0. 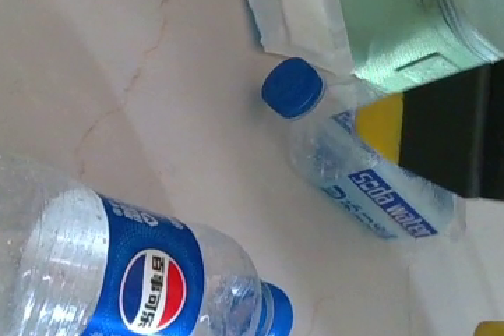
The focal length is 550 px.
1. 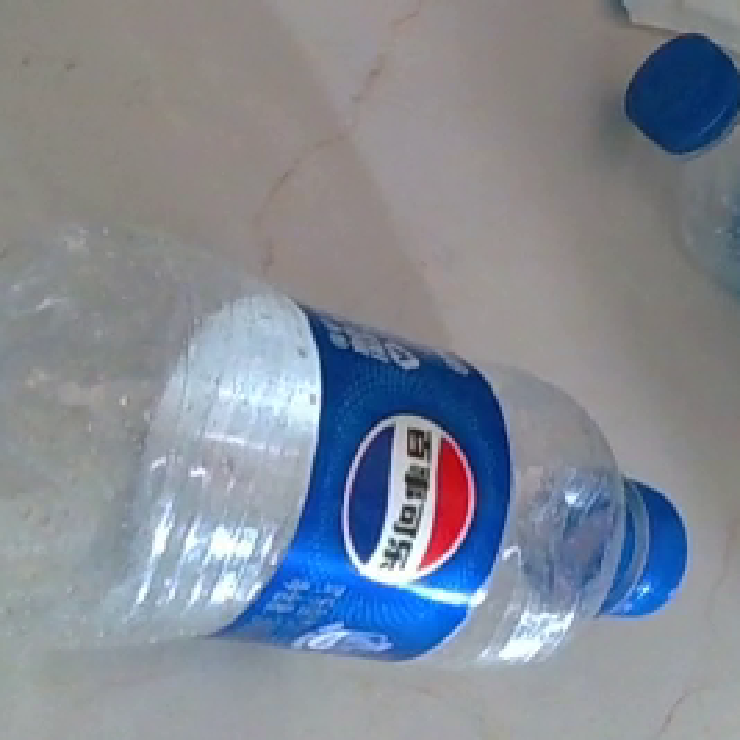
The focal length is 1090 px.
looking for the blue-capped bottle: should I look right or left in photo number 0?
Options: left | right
left
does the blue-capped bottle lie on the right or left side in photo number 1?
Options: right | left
left
